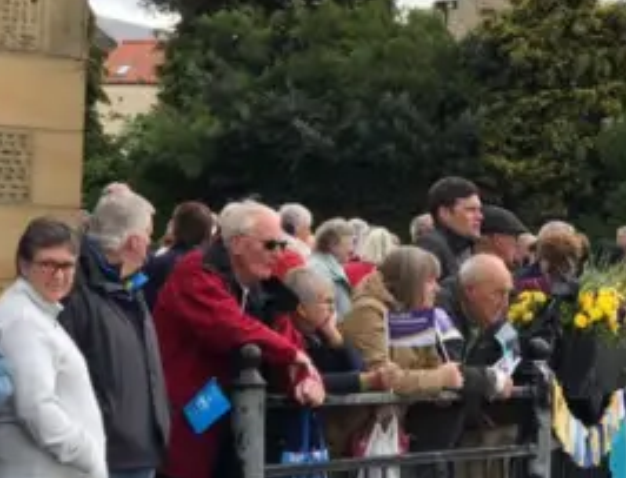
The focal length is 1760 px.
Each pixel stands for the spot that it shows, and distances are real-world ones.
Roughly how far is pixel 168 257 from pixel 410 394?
6.56 ft

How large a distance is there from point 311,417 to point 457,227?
8.96ft

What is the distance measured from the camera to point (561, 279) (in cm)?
938

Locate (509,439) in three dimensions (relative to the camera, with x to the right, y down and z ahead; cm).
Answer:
(93, 95, 828)

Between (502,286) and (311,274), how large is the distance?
1391 mm

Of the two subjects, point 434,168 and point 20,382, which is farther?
point 434,168

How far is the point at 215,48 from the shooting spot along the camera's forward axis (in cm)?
4161

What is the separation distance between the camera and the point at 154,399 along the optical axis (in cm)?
657

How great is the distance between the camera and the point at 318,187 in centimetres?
3722

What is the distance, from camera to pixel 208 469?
693cm

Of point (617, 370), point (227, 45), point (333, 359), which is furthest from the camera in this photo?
point (227, 45)

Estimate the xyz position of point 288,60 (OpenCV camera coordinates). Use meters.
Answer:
(-0.53, -3.91, 38.58)

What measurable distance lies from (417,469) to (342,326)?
2.31 ft

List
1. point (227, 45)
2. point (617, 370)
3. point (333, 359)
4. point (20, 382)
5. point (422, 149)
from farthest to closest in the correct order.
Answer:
point (227, 45) → point (422, 149) → point (617, 370) → point (333, 359) → point (20, 382)

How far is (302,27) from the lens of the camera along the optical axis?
3958 cm

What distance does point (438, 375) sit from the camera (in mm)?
7386

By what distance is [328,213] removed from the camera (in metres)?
37.5

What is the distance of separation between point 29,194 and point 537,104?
25931mm

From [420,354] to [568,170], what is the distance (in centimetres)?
2578

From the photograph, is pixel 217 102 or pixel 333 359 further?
pixel 217 102

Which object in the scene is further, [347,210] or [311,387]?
[347,210]

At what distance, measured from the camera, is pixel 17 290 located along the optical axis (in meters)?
6.18

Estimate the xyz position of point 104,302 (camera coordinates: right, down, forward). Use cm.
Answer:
(-76, 23, 654)
